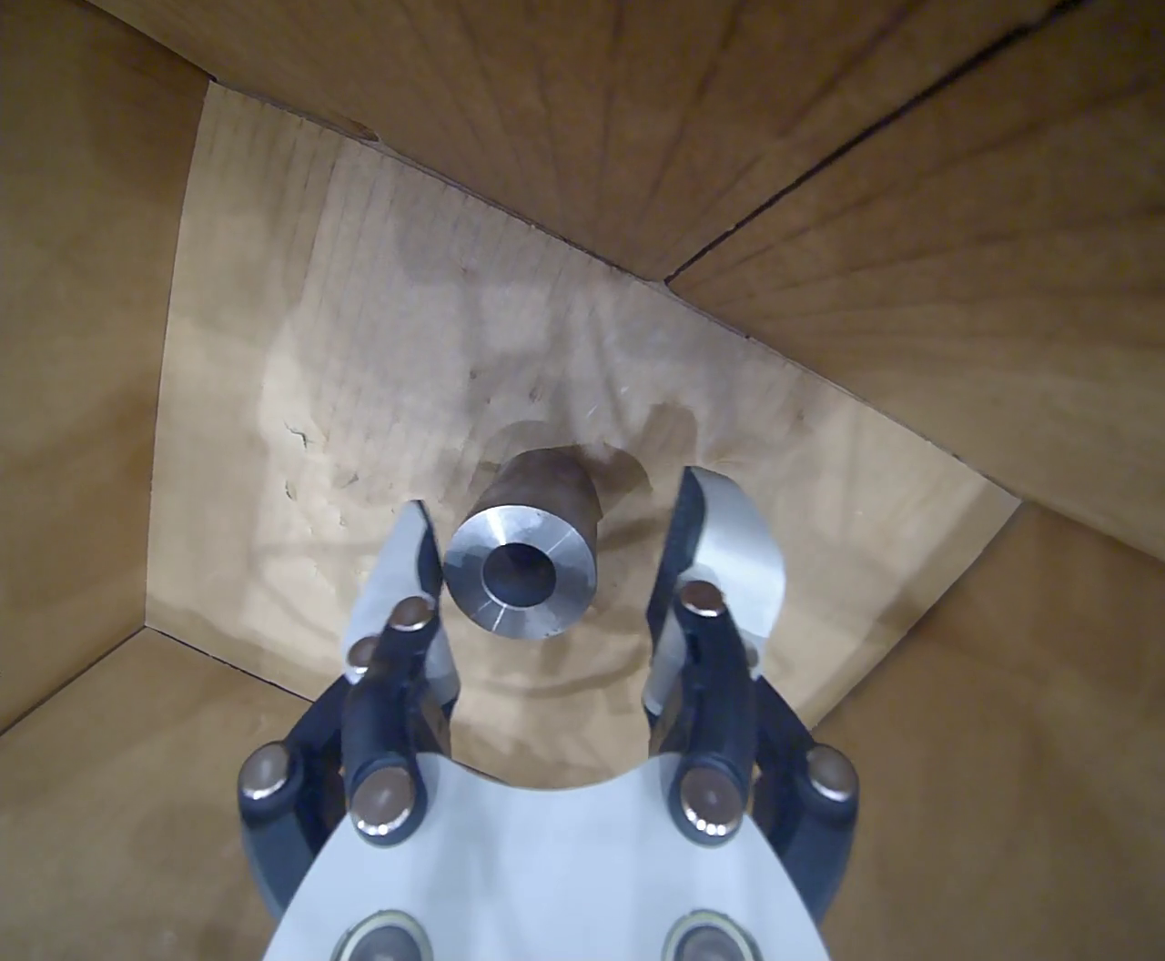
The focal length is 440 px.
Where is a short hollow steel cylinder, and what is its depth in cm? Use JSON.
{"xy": [520, 572], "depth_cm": 10.8}
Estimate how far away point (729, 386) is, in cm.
13.5
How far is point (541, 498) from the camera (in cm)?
10.4
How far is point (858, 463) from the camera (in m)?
0.140
